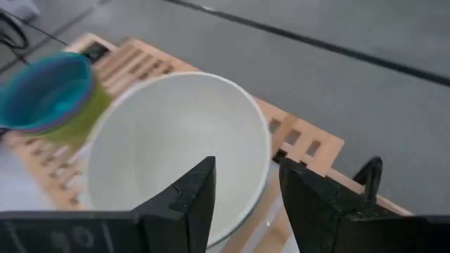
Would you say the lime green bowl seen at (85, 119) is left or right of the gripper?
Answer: I'd say left.
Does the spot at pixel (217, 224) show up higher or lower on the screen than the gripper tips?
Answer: The spot at pixel (217, 224) is lower in the image.
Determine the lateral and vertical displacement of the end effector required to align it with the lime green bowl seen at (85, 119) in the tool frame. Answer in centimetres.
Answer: You'd move 18.6 centimetres to the left and 3.4 centimetres down.
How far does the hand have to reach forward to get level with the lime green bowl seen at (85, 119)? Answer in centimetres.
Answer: Looks like 16.8 centimetres.
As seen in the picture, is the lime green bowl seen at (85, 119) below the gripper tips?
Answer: No.
